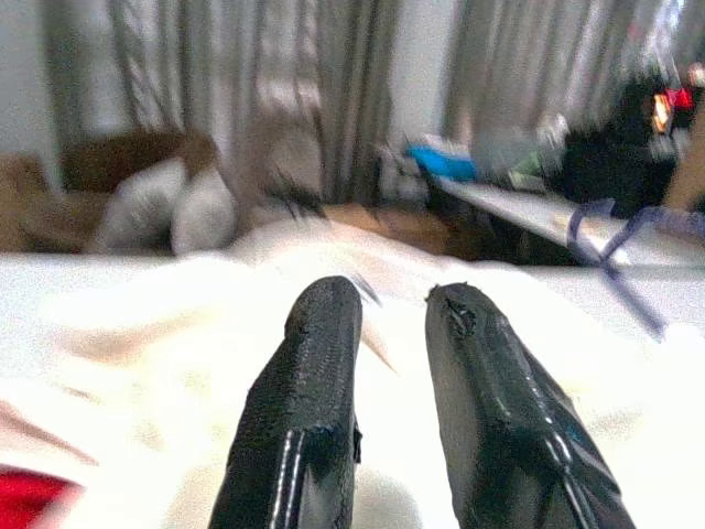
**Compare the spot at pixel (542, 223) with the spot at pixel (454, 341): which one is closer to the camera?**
the spot at pixel (454, 341)

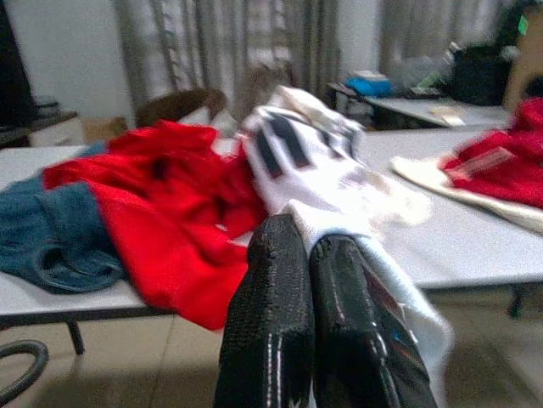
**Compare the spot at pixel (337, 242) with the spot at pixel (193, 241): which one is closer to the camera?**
the spot at pixel (337, 242)

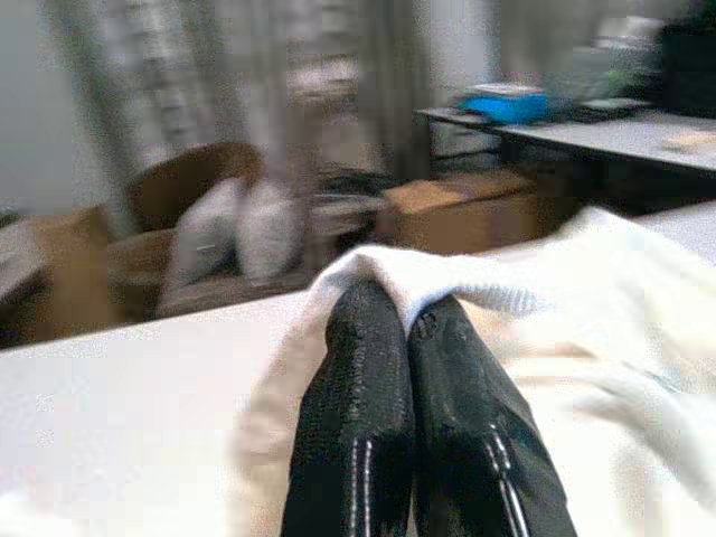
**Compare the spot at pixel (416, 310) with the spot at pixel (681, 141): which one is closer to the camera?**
the spot at pixel (416, 310)

